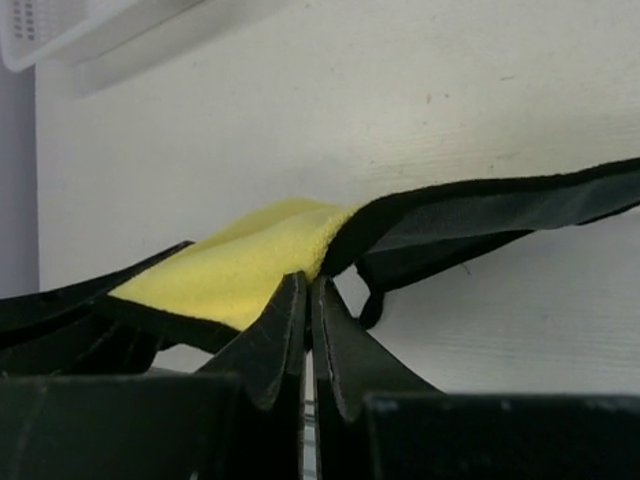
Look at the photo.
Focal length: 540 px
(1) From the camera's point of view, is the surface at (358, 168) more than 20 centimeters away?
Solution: Yes.
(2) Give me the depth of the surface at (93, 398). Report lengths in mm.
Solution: Depth: 34 millimeters.
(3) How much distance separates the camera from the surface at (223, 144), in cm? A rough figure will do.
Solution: The depth is 57 centimeters.
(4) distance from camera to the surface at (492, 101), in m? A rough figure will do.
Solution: Approximately 0.40 meters.
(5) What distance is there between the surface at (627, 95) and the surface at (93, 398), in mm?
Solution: About 401 millimeters.
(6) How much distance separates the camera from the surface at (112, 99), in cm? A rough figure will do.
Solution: I'd estimate 68 centimeters.
